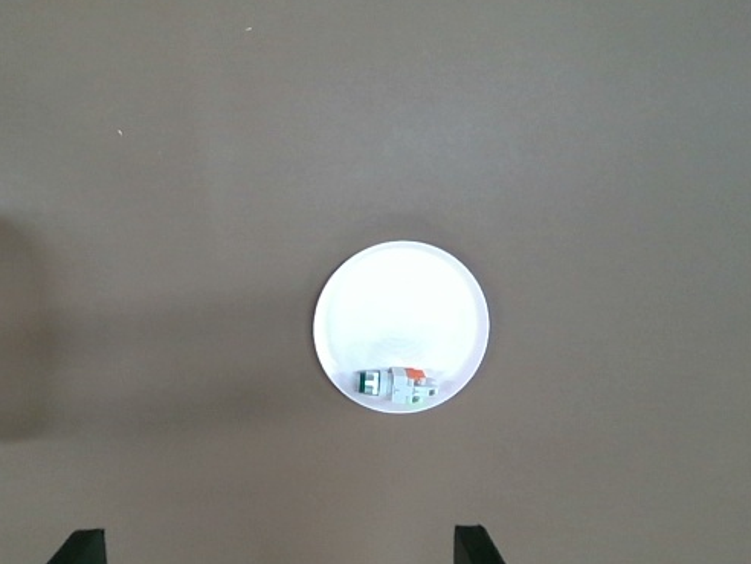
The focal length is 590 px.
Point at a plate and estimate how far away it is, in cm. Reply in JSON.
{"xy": [400, 315], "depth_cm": 63.5}
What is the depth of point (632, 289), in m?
0.628
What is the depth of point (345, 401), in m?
0.656
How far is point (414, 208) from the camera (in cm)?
61.8
